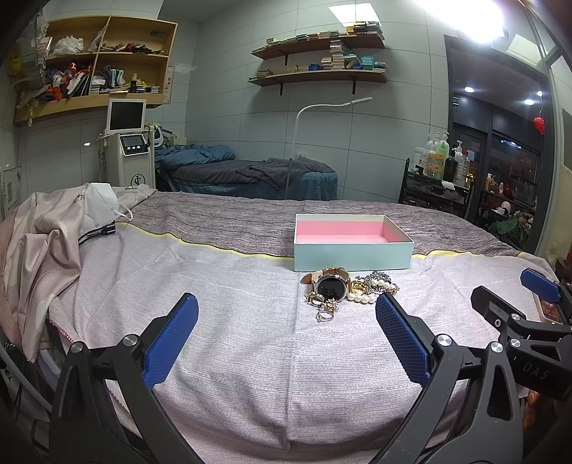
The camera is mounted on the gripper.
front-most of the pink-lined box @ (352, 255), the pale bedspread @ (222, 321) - The pale bedspread.
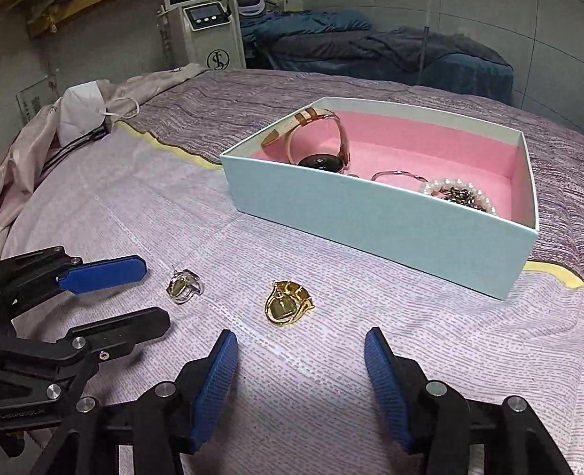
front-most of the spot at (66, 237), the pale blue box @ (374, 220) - The pale blue box @ (374, 220).
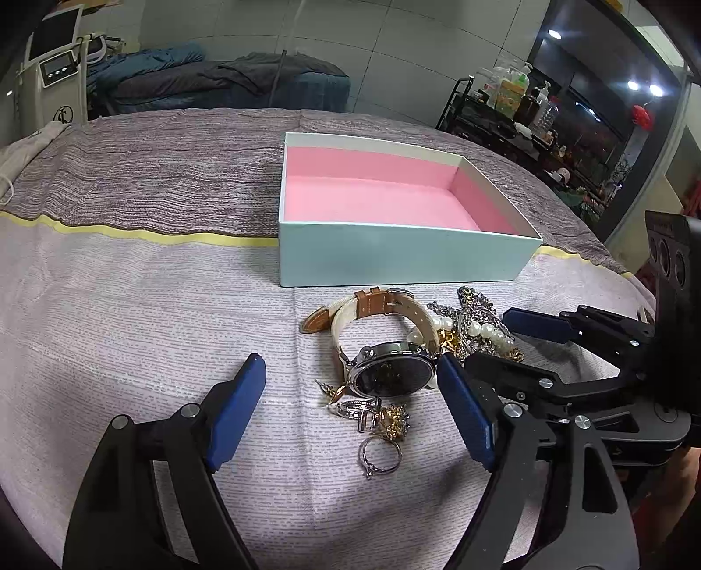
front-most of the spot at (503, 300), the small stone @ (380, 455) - The small stone @ (380, 455).
